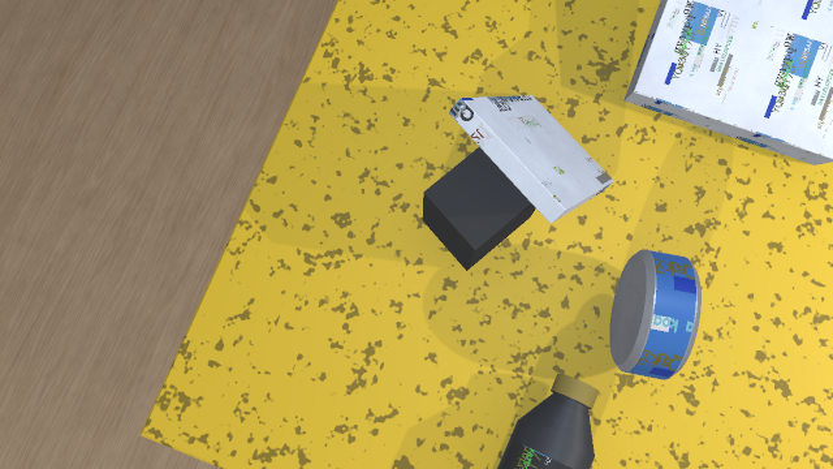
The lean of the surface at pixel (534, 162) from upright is 37 degrees.
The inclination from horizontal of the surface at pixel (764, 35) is 15 degrees.
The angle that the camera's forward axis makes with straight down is 13 degrees.
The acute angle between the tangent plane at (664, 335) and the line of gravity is 63 degrees.
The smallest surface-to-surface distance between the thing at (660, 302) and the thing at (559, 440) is 2.1 cm.
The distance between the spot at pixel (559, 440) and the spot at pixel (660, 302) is 10.8 cm.
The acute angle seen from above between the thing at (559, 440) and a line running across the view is 65 degrees.
